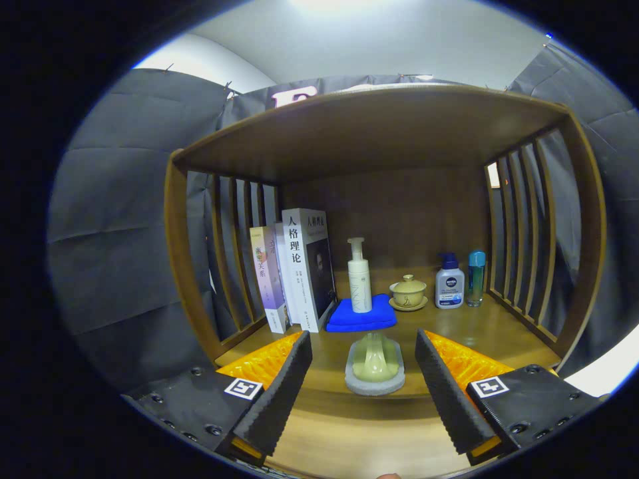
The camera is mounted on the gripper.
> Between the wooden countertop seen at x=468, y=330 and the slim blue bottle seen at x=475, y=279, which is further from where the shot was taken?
I think the slim blue bottle.
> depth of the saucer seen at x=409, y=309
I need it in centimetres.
40 centimeters or so.
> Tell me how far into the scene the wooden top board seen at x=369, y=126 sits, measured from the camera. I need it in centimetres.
24 centimeters.
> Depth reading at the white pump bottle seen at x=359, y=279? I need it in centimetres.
Close to 42 centimeters.
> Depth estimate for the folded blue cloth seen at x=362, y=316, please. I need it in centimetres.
38 centimeters.
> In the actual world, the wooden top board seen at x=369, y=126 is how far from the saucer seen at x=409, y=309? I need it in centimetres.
It comes to 39 centimeters.
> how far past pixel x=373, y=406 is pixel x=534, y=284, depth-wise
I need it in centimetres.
Something like 4 centimeters.
